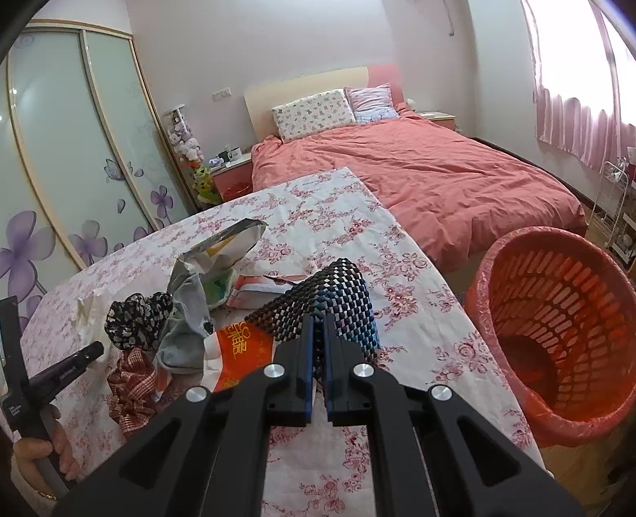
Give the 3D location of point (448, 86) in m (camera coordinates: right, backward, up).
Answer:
(1.513, -2.108, 2.006)

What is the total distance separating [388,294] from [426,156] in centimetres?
121.9

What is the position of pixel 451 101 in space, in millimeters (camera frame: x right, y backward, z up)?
(1566, -2221, 1863)

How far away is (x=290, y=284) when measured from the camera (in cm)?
25.2

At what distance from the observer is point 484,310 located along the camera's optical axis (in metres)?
0.19

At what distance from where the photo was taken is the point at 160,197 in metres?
1.80

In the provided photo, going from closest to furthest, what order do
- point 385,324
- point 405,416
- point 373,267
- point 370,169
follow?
1. point 405,416
2. point 385,324
3. point 373,267
4. point 370,169

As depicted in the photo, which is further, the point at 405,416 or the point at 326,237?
the point at 326,237

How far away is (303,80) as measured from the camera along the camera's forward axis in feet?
6.20

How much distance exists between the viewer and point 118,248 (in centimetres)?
121.2

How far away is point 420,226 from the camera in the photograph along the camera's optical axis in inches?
27.54

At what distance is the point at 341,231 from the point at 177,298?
0.21 meters

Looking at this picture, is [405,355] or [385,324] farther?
[385,324]

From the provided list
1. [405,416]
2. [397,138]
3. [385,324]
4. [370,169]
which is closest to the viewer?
[405,416]

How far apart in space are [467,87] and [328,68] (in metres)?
1.75

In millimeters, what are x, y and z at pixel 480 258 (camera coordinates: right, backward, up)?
(509, -666, 1)

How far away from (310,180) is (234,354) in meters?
0.39

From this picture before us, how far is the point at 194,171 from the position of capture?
2109 mm

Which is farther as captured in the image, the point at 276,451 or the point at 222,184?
the point at 222,184

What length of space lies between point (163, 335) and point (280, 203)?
0.30 m

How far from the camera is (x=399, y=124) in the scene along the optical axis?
5.742ft

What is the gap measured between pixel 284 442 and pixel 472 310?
0.20 metres

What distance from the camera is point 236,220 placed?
0.43m
